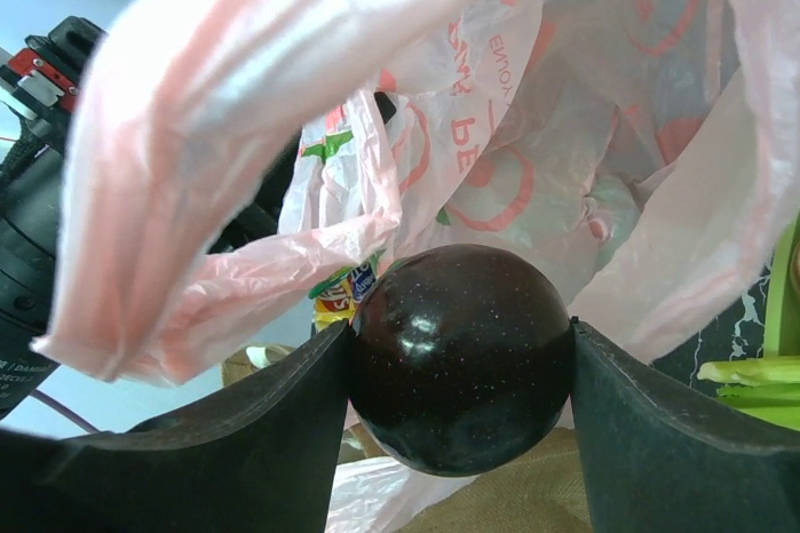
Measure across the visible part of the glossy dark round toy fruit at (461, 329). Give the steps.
Physical size ≈ 5.9 cm
Edges: (461, 245), (461, 476)
Size in pixels = 476 − 245 = 231 px
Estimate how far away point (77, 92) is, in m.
0.15
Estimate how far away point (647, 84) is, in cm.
33.8
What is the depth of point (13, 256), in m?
0.17
